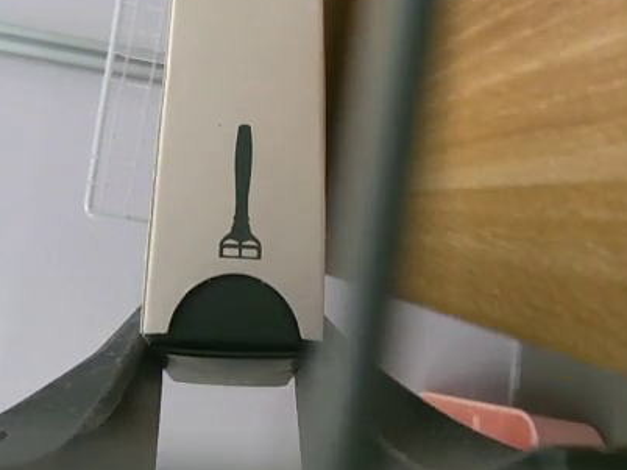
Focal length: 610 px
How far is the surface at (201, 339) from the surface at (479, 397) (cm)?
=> 72.2
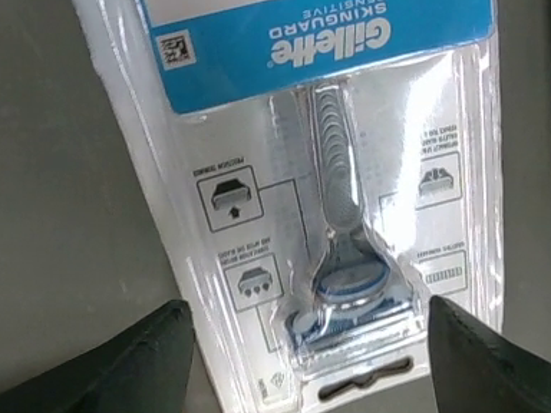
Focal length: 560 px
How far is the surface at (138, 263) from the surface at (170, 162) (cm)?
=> 3.1
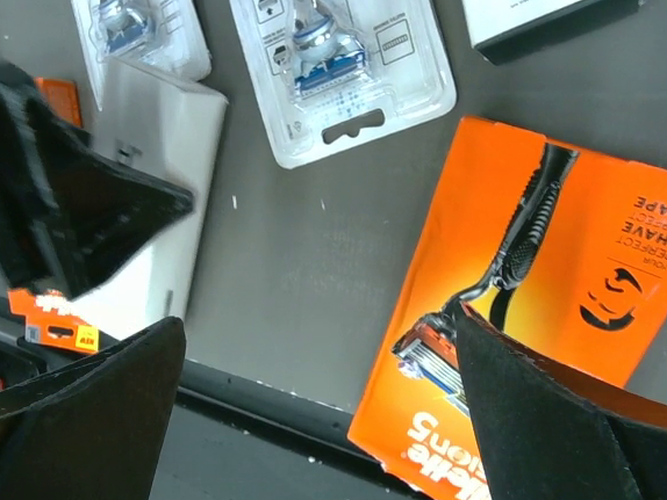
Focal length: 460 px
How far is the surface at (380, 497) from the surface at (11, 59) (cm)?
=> 42.4
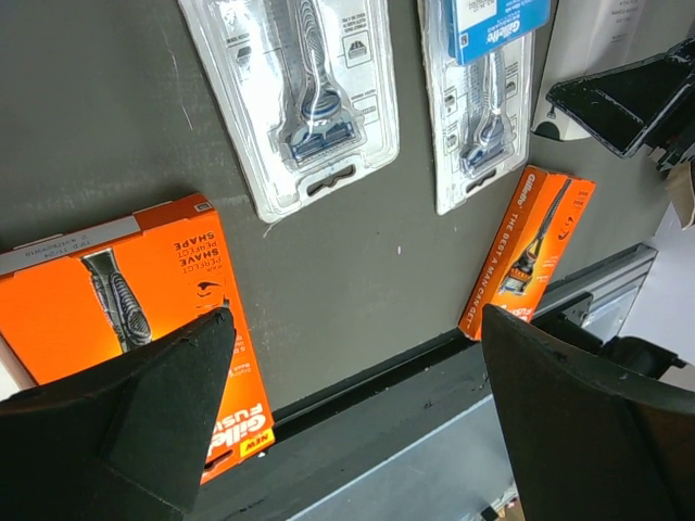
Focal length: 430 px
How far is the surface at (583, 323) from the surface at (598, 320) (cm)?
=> 6.1
